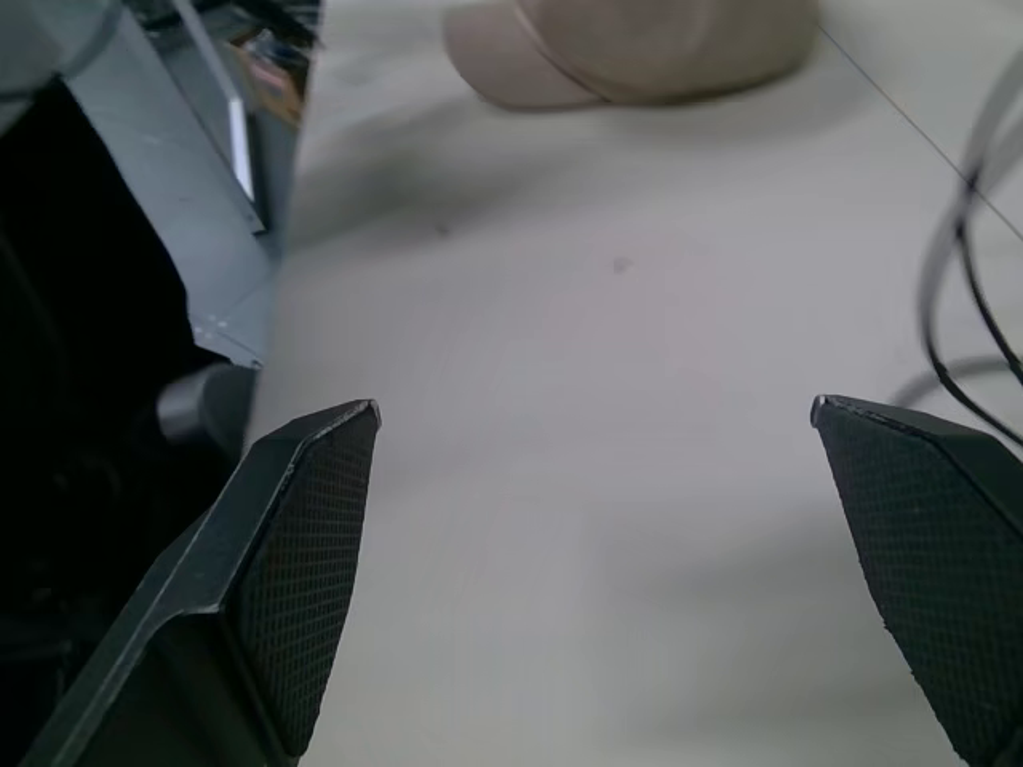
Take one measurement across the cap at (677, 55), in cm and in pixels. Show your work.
Actual size ≈ 24.8 cm
Endpoints: (448, 55), (809, 55)
Apparent size = 809 - 448 = 361 px
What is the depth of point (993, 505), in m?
0.06
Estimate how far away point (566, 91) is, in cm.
41.1
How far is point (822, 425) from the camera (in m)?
0.10
